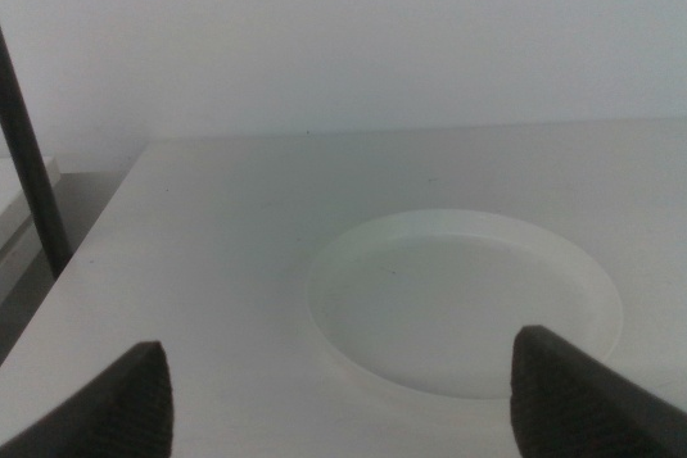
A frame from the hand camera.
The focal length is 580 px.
closer to the fingers: the thin dark pole or the white bowl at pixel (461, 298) Answer: the white bowl
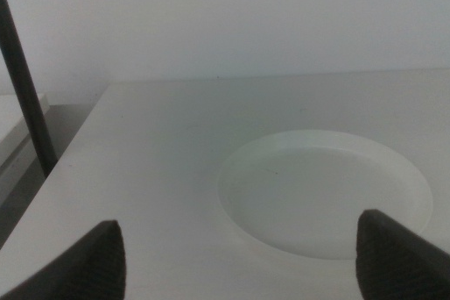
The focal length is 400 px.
closer to the fingers: the white bowl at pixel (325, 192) or the dark upright pole Answer: the white bowl
